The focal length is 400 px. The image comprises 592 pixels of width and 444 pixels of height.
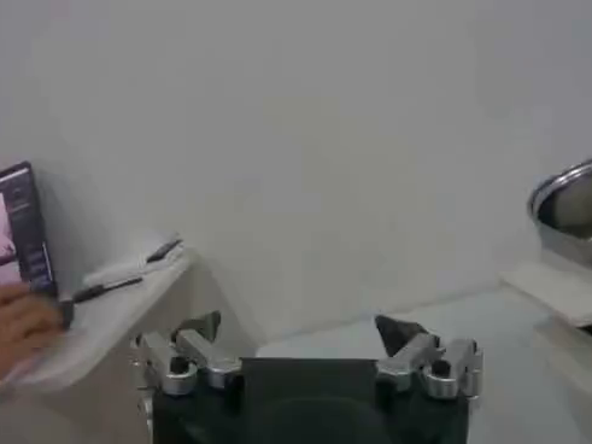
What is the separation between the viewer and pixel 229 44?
62.2 centimetres

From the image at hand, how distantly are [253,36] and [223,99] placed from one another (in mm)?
107

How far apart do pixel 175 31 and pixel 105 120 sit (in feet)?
0.64

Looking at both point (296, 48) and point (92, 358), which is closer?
point (92, 358)

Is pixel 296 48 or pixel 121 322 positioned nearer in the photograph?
pixel 121 322

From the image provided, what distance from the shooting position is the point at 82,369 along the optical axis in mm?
396

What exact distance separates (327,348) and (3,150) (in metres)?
0.69

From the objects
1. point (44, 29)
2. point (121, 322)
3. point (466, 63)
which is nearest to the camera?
point (121, 322)

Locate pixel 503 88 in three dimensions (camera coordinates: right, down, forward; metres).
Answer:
(0.300, -0.193, 0.586)

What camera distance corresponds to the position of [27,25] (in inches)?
25.94

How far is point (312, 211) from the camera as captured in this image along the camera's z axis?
0.67 metres

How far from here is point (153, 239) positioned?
2.364 ft

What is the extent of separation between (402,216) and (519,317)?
0.22m

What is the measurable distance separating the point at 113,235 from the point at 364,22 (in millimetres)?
564

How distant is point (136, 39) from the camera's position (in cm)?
64.0

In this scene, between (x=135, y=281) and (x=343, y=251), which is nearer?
(x=135, y=281)

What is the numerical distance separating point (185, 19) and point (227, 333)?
21.59 inches

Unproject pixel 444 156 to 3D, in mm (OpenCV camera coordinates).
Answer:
(227, -101, 620)

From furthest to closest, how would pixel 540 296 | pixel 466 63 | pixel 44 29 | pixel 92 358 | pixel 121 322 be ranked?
1. pixel 44 29
2. pixel 466 63
3. pixel 121 322
4. pixel 92 358
5. pixel 540 296

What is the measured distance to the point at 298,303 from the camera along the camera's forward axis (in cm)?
71.2

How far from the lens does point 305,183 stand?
660 millimetres

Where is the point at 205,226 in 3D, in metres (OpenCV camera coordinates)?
(-0.161, 0.008, 0.701)

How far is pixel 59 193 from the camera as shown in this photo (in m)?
0.72
